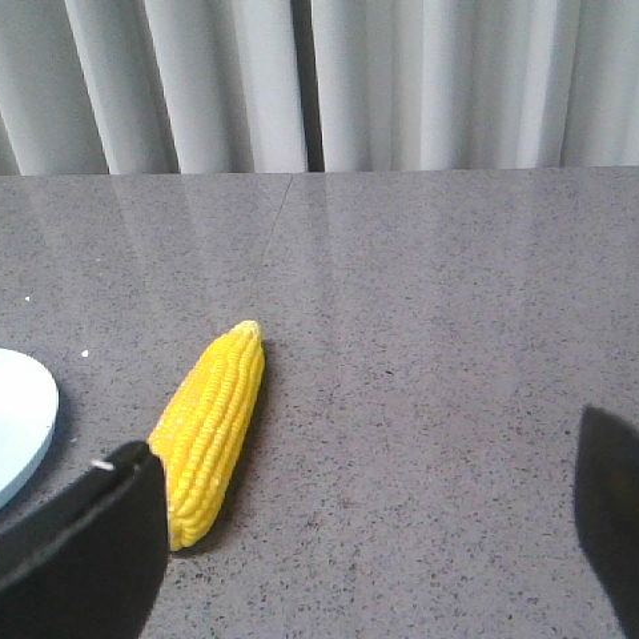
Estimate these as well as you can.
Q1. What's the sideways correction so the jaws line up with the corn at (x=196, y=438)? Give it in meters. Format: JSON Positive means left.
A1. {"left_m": 0.095}

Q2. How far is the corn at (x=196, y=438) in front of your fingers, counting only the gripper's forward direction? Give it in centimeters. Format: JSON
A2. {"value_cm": 21.3}

